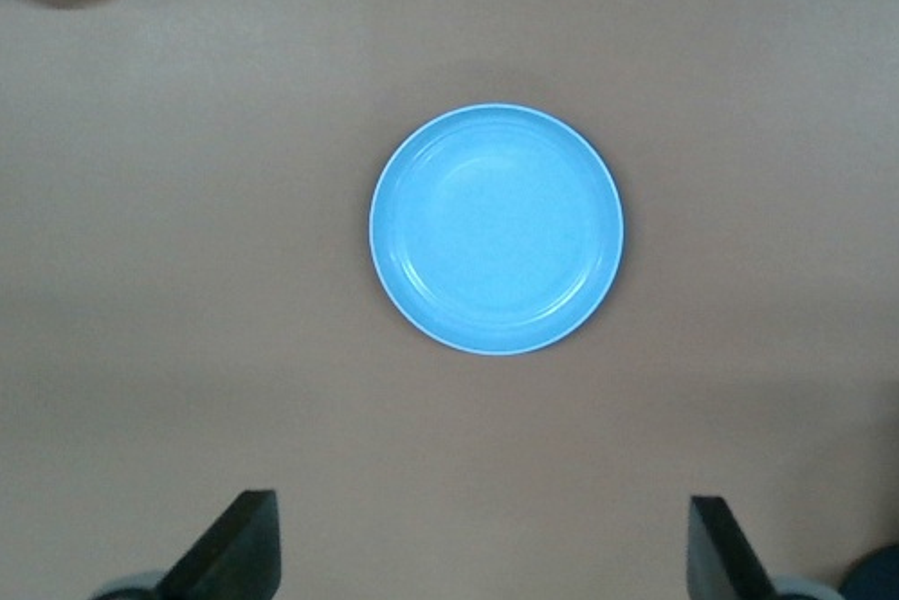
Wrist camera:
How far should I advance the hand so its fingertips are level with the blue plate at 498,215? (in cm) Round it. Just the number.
41
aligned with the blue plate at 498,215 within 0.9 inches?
no
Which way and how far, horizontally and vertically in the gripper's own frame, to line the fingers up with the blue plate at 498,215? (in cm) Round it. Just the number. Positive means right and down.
-2, -5
